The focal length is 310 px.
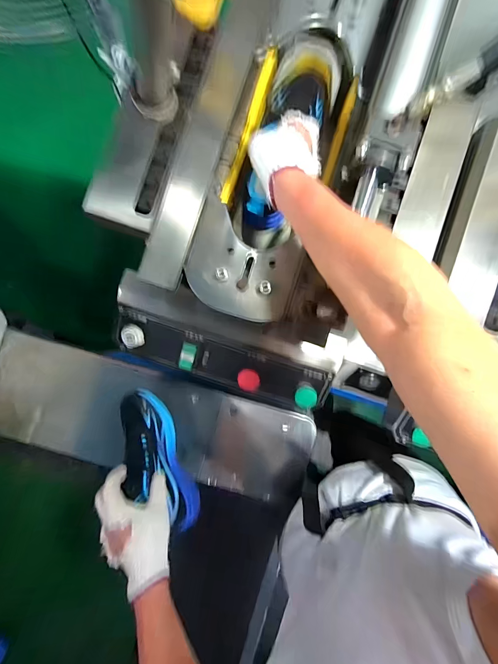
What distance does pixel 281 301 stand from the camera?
1.488 ft

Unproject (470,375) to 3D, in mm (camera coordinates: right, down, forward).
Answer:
(135, 26, 187)

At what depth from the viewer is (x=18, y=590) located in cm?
78.4

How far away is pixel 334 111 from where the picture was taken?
1.716 ft

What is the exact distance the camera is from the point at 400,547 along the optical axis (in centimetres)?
29.2

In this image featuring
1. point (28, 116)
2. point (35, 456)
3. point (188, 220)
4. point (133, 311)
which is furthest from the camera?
point (28, 116)

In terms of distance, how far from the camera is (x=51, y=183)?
1.59 meters

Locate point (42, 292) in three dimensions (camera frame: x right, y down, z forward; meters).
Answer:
(-1.120, -0.213, 1.658)

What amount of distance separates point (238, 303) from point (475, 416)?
12.79 inches

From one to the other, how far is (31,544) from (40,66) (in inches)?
72.63

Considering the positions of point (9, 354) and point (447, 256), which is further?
point (9, 354)

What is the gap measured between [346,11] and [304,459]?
32.67 inches

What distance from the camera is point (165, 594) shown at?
436mm

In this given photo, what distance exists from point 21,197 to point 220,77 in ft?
5.02

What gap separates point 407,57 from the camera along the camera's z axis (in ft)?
1.24

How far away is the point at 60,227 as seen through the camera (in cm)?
165.6

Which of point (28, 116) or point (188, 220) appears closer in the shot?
point (188, 220)

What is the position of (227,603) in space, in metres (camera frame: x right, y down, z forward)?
(-0.049, 0.613, 0.692)

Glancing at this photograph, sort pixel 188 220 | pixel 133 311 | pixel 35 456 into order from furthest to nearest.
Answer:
pixel 35 456 > pixel 133 311 > pixel 188 220

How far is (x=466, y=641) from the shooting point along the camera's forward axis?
166 mm

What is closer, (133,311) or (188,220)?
(188,220)

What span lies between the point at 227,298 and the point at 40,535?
2.933 feet

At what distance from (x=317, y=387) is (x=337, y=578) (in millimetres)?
288
